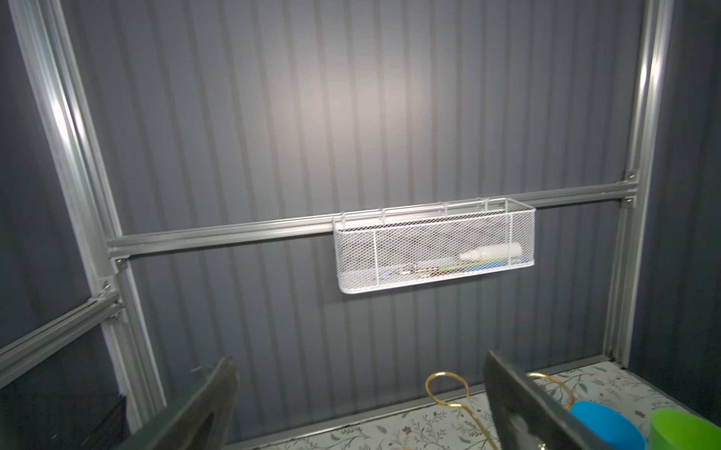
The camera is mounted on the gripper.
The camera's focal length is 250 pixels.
From the lens, point (569, 254) is about 67.2cm away.
Going straight from point (107, 174) to point (537, 137) covers 89.9cm.
The camera sees point (186, 292) at a depth of 52.5cm.
Point (399, 161) appears at a camera distance of 54.9cm.
Relative to the camera, point (537, 137) sits at a depth of 59.4cm.
Point (334, 72) has a depth from the camera of 49.6cm.
The estimated depth of point (107, 174) from the camera is 46.5cm.
The distance from the camera to point (532, 424) is 7.0cm.
